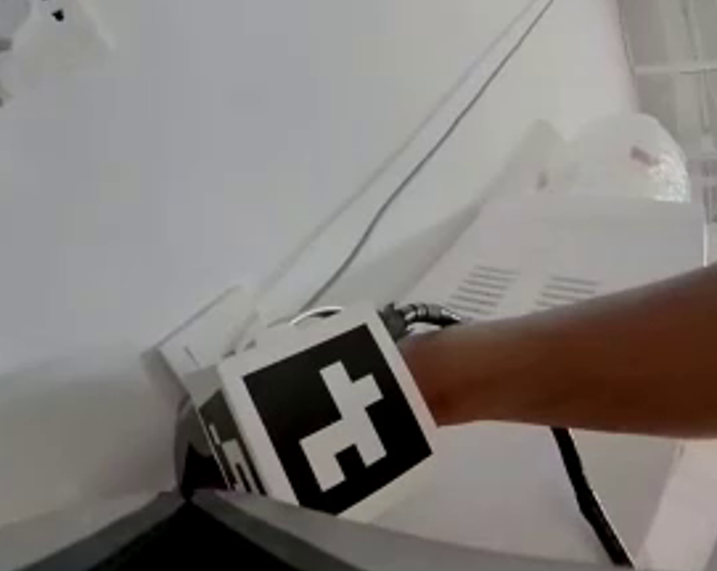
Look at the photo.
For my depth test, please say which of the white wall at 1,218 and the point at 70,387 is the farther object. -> point at 70,387
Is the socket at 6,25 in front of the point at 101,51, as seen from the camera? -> Yep.
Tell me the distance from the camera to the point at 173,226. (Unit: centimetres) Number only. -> 26.4
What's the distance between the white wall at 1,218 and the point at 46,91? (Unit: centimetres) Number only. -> 8.9
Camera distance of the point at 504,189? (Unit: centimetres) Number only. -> 68.7
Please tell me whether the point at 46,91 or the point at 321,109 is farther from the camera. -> point at 321,109
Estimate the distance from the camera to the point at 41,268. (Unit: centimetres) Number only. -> 19.4
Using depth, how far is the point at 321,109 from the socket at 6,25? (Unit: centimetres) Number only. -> 27.2
